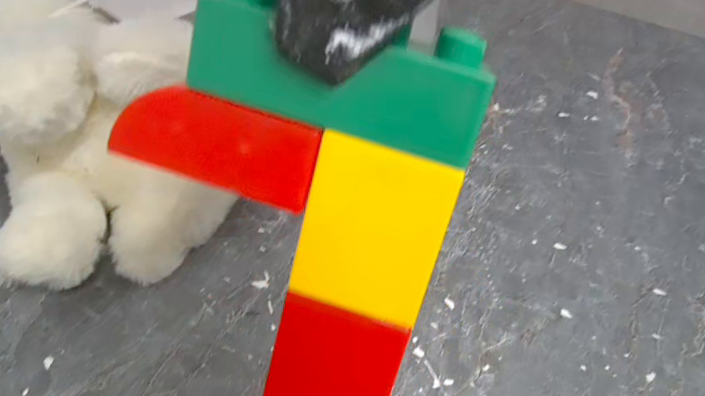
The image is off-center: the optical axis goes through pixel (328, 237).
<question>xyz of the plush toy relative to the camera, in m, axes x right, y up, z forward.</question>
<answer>(-0.125, 0.061, 0.246)</answer>
